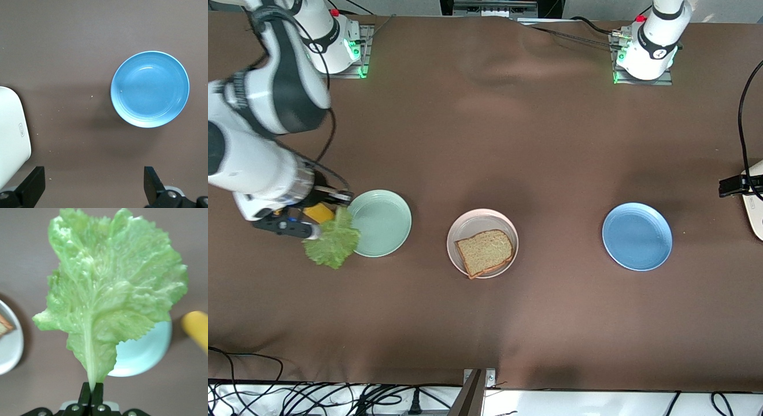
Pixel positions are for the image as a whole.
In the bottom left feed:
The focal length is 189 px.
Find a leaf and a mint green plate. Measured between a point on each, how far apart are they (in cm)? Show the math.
Leaf: at (109, 296), depth: about 14.7 cm
Mint green plate: at (141, 353), depth: about 40.3 cm
Gap in the image plane: about 11.1 cm
Depth gap = 40.3 - 14.7 = 25.6 cm
Distance = sqrt(gap in the image plane^2 + depth gap^2) = sqrt(11.1^2 + 25.6^2) = 27.9 cm
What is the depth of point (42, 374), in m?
0.452
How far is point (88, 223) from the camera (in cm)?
13.8
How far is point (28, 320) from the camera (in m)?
0.416
